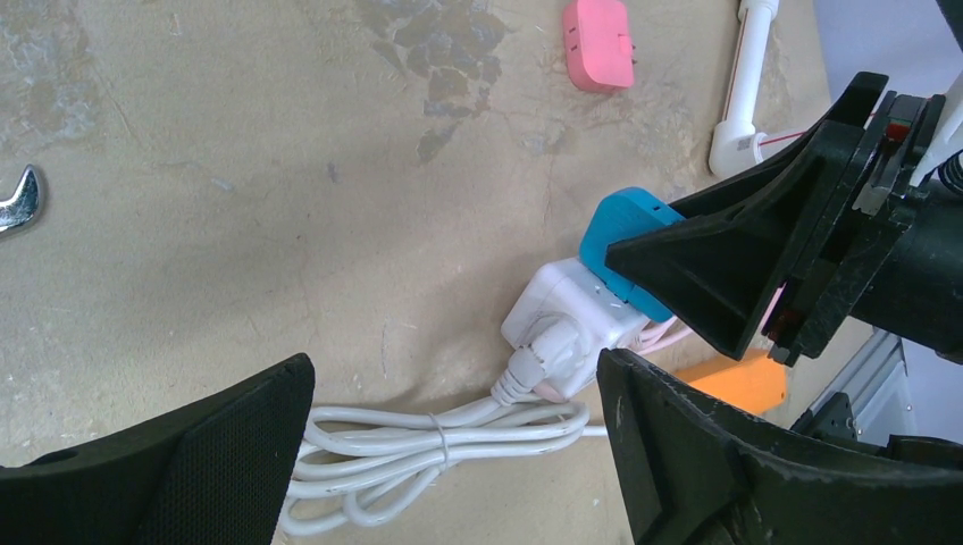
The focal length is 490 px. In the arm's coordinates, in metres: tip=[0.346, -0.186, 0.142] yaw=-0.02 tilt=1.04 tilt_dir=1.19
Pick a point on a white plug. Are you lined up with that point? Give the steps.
White plug: pixel (570, 320)
Where the gripper would land, going straight down: (342, 341)
Offset right in the picture ~ 0.102 m
Offset up in the picture ~ 0.012 m
Picture right, in the arm's axes = (cos(yaw), sin(yaw)) = (cos(-0.02), sin(-0.02)) = (1.000, -0.020)
Picture up, in the arm's axes = (-sin(yaw), cos(yaw)) = (0.020, 1.000)
Move = offset right * picture right + offset up * picture up = 0.102 * (1.000, -0.020) + 0.012 * (0.020, 1.000) = (0.102, 0.010) m
Target = tip + move = (0.346, -0.186) + (0.102, 0.010) = (0.448, -0.176) m
Distance to move = sqrt(0.102**2 + 0.010**2) = 0.102 m
Lined up (within 0.02 m)? 0.102 >= 0.02, so no
